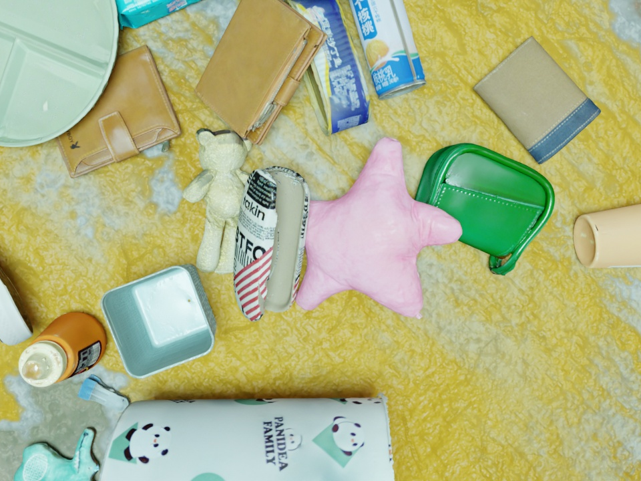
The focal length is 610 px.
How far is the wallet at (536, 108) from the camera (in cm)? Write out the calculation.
Edges: (502, 61), (571, 139)
Physical size ~ 11.4 cm
Size in pixels = sqrt((571 - 502)**2 + (139 - 61)**2) = 104 px
Distance from the camera = focal length * physical size / size in pixels = 610 * 11.4 / 104 = 66.9 cm
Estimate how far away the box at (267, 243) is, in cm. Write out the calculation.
Edges: (275, 166), (258, 320)
Physical size ~ 16.2 cm
Size in pixels = sqrt((275 - 258)**2 + (320 - 166)**2) = 155 px
Distance from the camera = focal length * physical size / size in pixels = 610 * 16.2 / 155 = 63.8 cm
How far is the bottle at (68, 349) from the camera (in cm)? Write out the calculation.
Edges: (30, 385), (98, 320)
Physical size ~ 9.4 cm
Size in pixels = sqrt((98 - 30)**2 + (385 - 320)**2) = 94 px
Distance from the camera = focal length * physical size / size in pixels = 610 * 9.4 / 94 = 61.0 cm
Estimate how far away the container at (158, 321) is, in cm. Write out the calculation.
Edges: (113, 339), (208, 302)
Physical size ~ 10.5 cm
Size in pixels = sqrt((208 - 113)**2 + (339 - 302)**2) = 102 px
Distance from the camera = focal length * physical size / size in pixels = 610 * 10.5 / 102 = 62.8 cm
